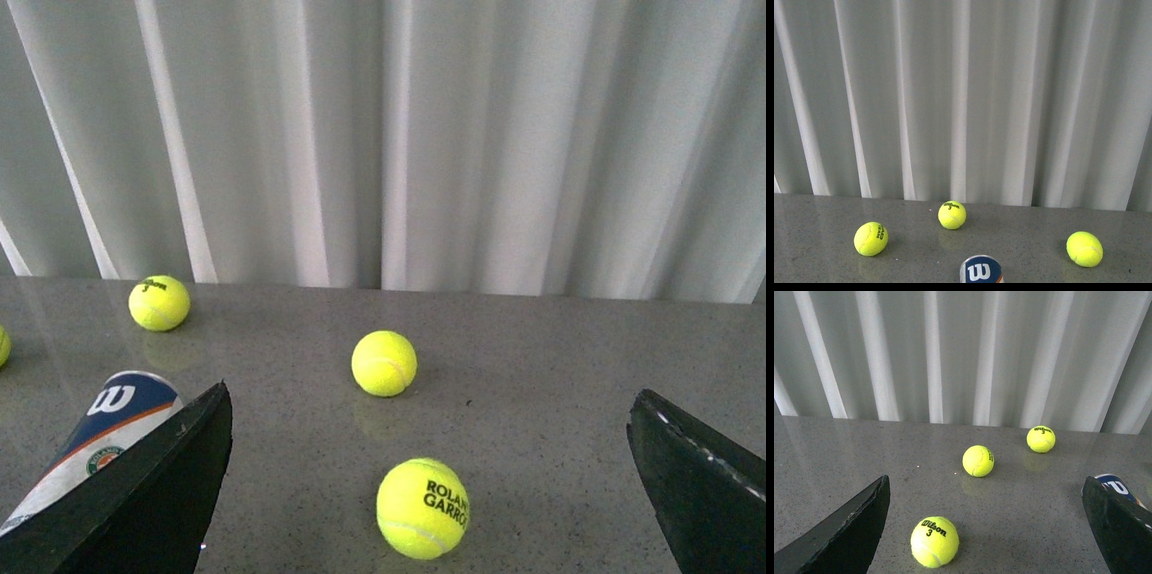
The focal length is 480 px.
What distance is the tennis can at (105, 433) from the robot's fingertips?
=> roughly 344mm
